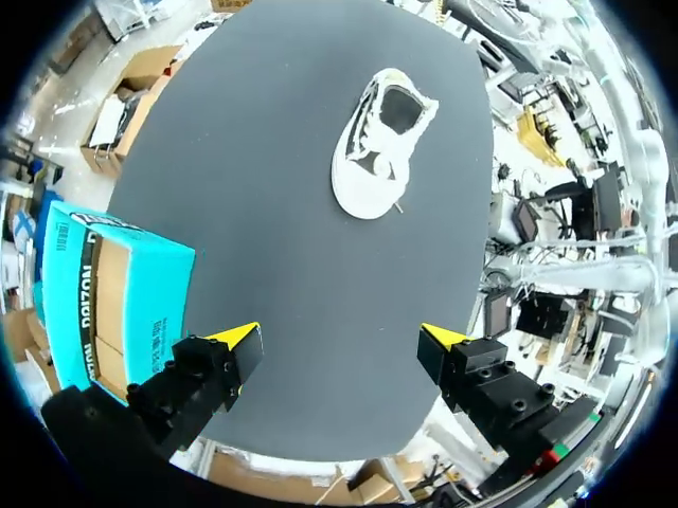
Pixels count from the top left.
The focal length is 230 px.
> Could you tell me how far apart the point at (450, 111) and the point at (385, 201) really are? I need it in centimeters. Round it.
Approximately 29 centimeters.
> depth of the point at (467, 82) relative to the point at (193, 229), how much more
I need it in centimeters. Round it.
by 12 centimeters
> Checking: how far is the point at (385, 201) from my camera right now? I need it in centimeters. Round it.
Maybe 29 centimeters.
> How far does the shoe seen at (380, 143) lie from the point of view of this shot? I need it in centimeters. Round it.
Somewhere near 25 centimeters.
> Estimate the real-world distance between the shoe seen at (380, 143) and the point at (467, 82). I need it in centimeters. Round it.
Around 42 centimeters.
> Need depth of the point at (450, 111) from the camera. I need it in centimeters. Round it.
Roughly 36 centimeters.
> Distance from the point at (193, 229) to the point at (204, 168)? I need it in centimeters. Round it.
Around 9 centimeters, point to point.
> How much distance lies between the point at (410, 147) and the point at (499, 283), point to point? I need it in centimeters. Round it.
Straight line: 115 centimeters.
